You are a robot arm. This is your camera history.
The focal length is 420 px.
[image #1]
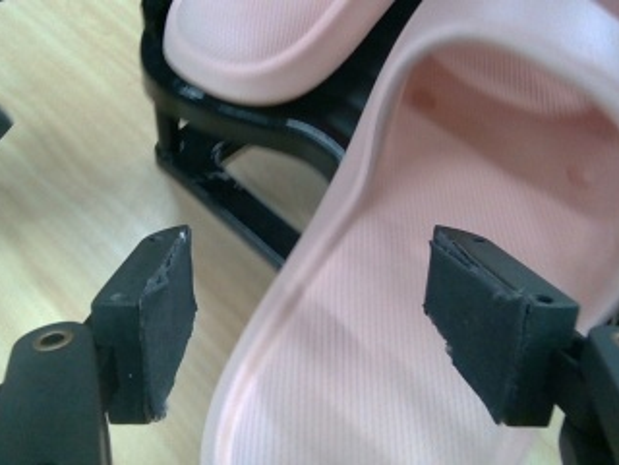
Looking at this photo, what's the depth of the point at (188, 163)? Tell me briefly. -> It's roughly 11.9 inches from the lens.
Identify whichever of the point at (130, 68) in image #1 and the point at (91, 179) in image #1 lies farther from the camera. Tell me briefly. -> Probably the point at (130, 68) in image #1.
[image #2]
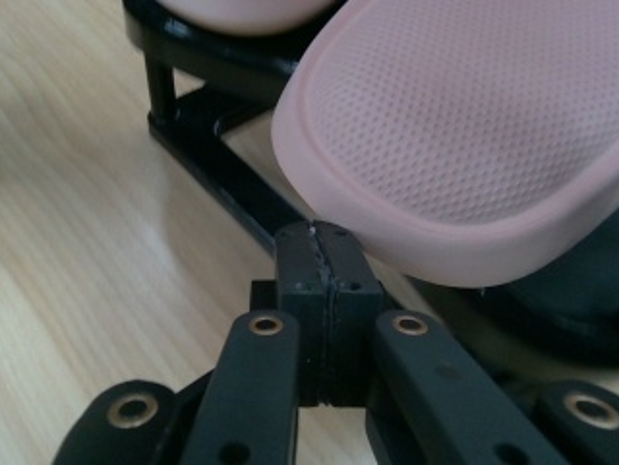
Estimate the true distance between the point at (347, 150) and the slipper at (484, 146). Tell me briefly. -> It comes to 1.4 inches.
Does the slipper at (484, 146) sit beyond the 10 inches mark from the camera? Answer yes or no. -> no
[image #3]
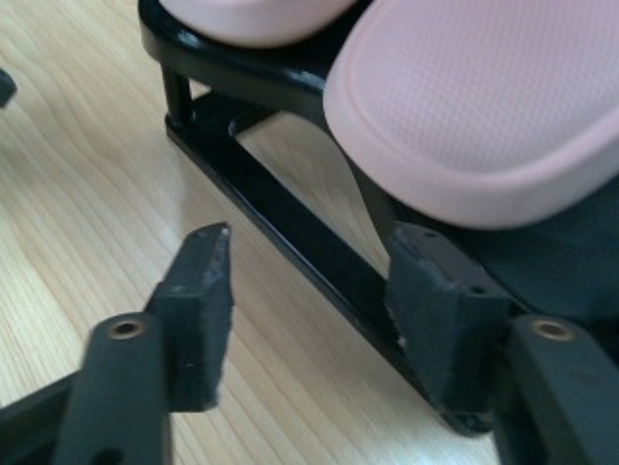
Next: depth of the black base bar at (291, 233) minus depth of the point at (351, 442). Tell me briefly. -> Roughly 1.8 inches farther from the camera.
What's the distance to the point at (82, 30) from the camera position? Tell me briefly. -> 13.7 inches or so.
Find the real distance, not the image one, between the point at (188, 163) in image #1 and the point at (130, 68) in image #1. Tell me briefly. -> About 5.4 inches.
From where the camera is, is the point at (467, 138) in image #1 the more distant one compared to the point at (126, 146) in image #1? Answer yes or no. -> no
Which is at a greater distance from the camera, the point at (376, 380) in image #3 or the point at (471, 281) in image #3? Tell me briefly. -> It's the point at (376, 380) in image #3.
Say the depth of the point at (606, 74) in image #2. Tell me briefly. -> Maybe 4.3 inches.
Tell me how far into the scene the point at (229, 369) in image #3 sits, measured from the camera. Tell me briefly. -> Roughly 8.2 inches from the viewpoint.
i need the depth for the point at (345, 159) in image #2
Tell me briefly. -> Looks like 4.7 inches.
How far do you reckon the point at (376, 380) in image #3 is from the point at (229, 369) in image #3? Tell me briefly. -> My estimate is 2.9 inches.
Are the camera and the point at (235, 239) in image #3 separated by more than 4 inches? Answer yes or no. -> yes
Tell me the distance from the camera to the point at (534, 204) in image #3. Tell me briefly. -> The point at (534, 204) in image #3 sits about 5.0 inches away.
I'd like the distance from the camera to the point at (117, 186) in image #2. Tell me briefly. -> About 9.9 inches.
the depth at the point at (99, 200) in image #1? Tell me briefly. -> I'd estimate 11.3 inches.
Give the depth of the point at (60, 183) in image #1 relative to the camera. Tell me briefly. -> 11.4 inches from the camera.
